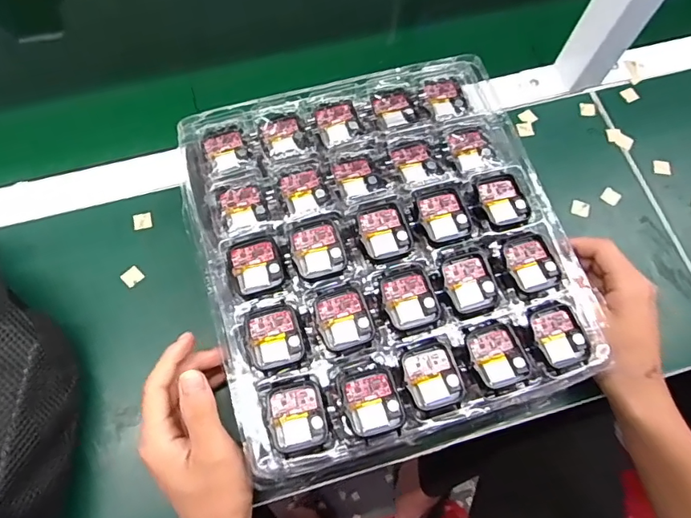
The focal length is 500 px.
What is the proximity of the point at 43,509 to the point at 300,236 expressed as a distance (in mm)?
286

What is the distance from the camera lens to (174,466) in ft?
1.103

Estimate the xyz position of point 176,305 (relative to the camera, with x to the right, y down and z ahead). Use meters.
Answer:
(-0.159, 0.043, 0.465)

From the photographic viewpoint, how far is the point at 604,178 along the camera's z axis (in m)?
0.523

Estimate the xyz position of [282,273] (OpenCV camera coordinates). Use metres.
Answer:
(-0.046, 0.011, 0.364)

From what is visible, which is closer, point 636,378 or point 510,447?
point 636,378

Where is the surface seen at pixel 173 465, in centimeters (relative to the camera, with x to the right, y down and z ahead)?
(-11.6, 13.9, 33.6)

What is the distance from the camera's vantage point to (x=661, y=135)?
53.6 centimetres

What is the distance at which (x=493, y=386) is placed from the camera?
13.70 inches

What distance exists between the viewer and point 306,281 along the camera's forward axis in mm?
367

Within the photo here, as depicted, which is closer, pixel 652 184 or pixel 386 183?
pixel 386 183

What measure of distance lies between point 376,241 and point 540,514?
0.439 meters

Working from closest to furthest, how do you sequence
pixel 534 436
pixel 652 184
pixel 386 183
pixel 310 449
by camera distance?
pixel 310 449, pixel 386 183, pixel 652 184, pixel 534 436

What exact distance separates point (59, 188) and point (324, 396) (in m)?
0.356

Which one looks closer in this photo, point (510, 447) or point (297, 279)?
point (297, 279)

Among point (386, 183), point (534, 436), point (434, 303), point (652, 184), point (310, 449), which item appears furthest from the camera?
point (534, 436)

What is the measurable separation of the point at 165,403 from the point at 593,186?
0.454 metres

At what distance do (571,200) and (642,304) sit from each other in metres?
0.151

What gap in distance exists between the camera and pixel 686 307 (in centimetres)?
48.2

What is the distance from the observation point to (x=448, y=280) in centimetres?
37.1

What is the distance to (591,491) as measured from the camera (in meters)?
0.600

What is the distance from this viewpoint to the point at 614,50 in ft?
1.658

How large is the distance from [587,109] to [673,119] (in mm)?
92
